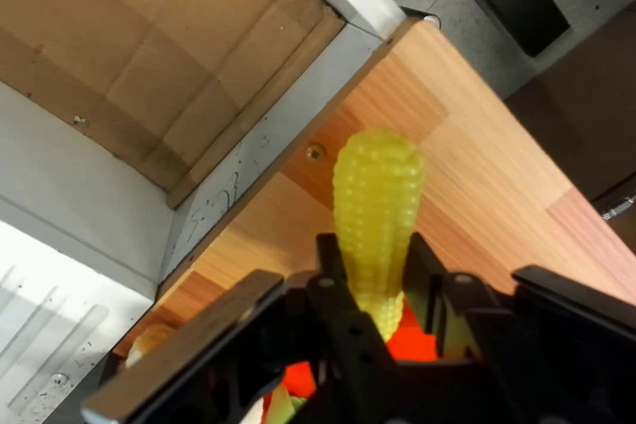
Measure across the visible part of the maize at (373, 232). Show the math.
Actual size ≈ 2.7 cm
Endpoints: (334, 225), (410, 239)
Apparent size = √((410 - 334)² + (239 - 225)²) = 77 px
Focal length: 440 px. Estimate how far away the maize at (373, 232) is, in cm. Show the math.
Depth = focal length × actual size / apparent size = 440 × 2.7 / 77 = 15.4 cm
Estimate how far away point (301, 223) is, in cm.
18.5
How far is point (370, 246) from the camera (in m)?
0.149
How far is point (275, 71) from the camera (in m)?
0.235
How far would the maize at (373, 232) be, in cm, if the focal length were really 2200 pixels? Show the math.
Depth = focal length × actual size / apparent size = 2200 × 2.7 / 77 = 77.1 cm
